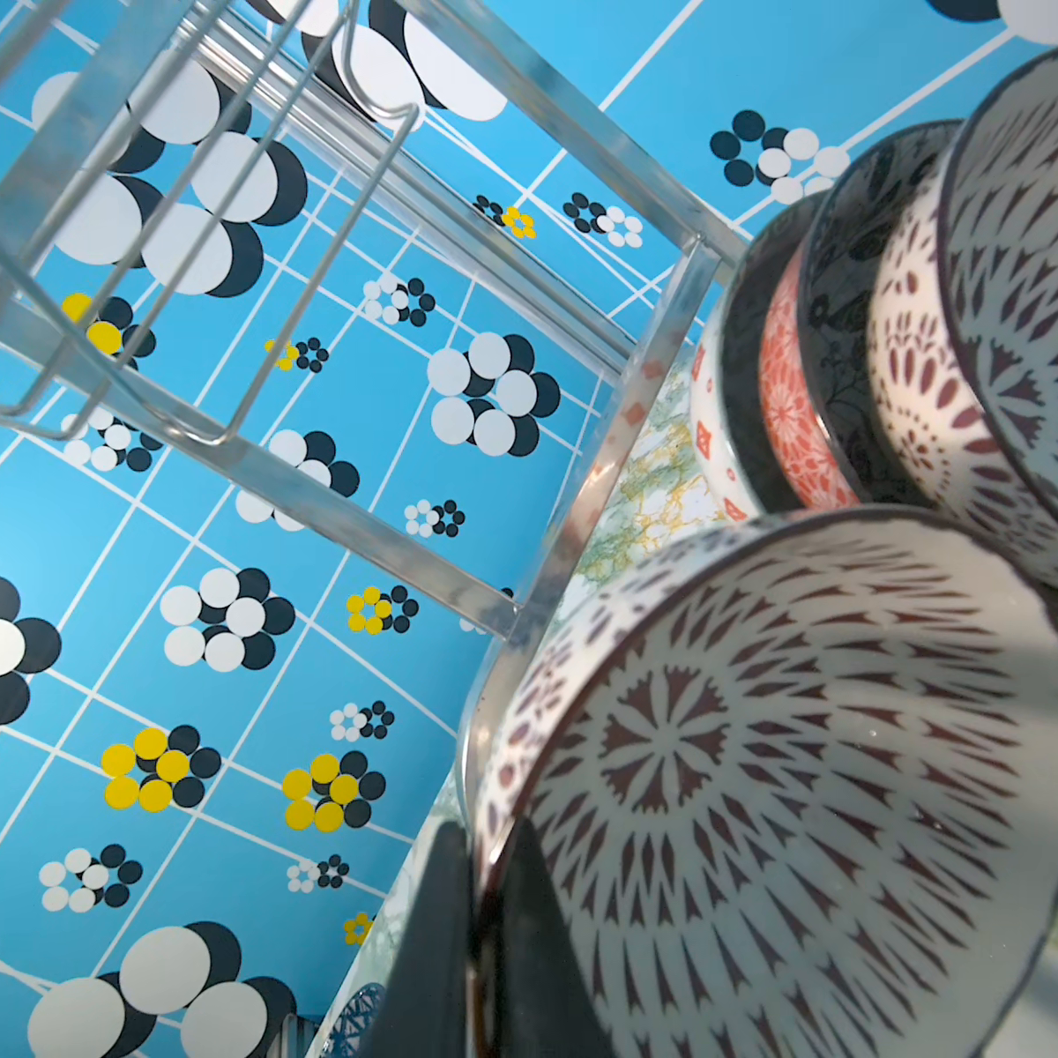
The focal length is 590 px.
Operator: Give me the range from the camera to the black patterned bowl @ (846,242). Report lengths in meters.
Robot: 0.149 meters
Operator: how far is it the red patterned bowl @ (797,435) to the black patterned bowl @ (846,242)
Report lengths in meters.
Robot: 0.050 meters
